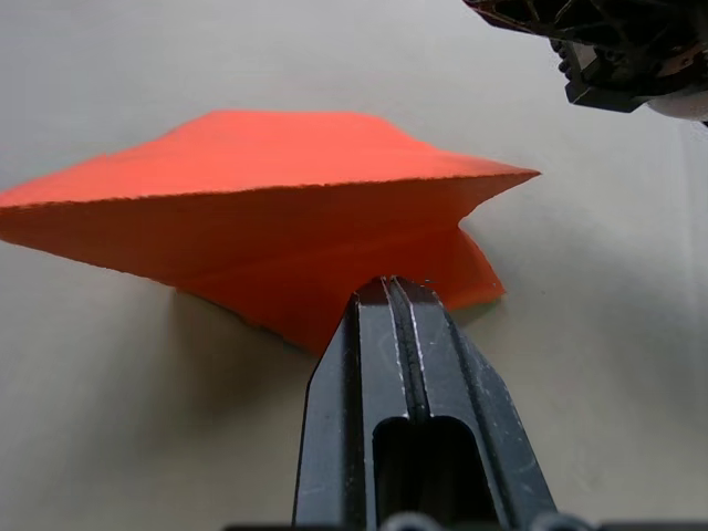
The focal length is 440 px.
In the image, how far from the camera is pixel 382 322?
7.1cm

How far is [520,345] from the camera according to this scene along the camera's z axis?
14.6 cm

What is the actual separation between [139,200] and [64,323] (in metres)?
0.052

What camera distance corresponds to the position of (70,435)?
0.089 m

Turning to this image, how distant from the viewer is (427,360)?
0.214ft

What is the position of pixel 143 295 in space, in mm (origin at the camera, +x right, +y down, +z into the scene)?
(-52, 8, 108)

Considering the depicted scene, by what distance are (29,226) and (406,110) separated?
0.518ft

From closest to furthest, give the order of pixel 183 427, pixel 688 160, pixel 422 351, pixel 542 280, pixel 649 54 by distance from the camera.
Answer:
pixel 422 351
pixel 183 427
pixel 649 54
pixel 542 280
pixel 688 160

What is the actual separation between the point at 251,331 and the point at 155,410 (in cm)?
2.8

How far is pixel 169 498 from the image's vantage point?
8.9 centimetres

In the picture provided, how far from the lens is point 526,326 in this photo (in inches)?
5.95

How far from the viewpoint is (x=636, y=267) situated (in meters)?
0.201

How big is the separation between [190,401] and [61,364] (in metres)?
0.029

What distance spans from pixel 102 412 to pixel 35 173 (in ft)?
0.216

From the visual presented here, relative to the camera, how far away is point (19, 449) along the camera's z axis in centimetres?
8.4

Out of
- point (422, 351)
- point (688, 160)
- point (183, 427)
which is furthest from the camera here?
point (688, 160)

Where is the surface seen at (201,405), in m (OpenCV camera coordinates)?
(-0.035, 0.033, 0.100)

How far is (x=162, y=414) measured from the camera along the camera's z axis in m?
0.096

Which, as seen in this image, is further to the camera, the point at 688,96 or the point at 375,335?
the point at 688,96

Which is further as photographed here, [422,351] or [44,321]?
[44,321]

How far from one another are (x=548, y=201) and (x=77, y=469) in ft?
0.637

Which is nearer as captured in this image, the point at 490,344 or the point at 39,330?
the point at 39,330

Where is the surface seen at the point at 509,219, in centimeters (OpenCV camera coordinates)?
(6.4, -1.8, 18.0)
